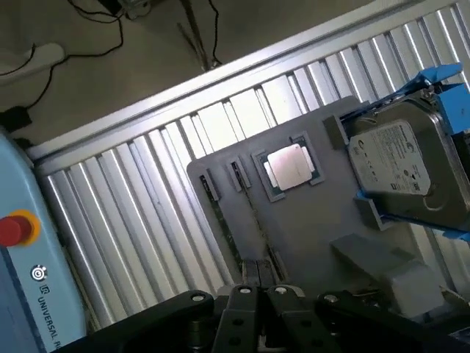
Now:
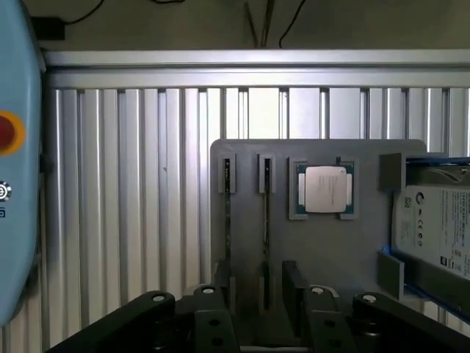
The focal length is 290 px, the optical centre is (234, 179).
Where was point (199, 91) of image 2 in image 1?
[160, 130]
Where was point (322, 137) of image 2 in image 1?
[272, 125]
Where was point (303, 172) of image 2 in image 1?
[266, 161]
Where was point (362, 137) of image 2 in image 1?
[304, 111]
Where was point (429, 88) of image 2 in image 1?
[341, 51]
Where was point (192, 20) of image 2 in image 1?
[136, 58]
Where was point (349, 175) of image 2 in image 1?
[304, 147]
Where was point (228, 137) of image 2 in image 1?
[197, 157]
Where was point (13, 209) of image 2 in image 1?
[53, 282]
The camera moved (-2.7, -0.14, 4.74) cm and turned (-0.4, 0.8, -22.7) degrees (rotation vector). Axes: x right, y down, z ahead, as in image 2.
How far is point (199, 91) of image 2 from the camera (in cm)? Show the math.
Same point in image 1: (160, 130)
Lens distortion: small
With the camera's turn undone = (160, 130) rotated by (0.4, -0.8, 22.7) degrees = (181, 102)
Parallax in x = 181 - 199 = -18 px
Pixels from centre = 181 - 234 = -53 px
Depth = (focal length * move right - pixels from centre * move ahead) / parallax = (290 * (-2.7) - (-53) * 4.74) / (-18) = (-783 - (-251.22)) / (-18) = -531.78 / (-18) = 29.5 cm
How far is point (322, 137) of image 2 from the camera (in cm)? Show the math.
Same point in image 1: (272, 125)
Lens distortion: small
With the camera's turn undone = (272, 125) rotated by (0.4, -0.8, 22.7) degrees = (286, 141)
Parallax in x = 286 - 322 = -36 px
Pixels from centre = 286 - 234 = 52 px
Depth = (focal length * move right - pixels from centre * move ahead) / parallax = (290 * (-2.7) - 52 * 4.74) / (-36) = (-783 - 246.48) / (-36) = -1029.48 / (-36) = 28.6 cm
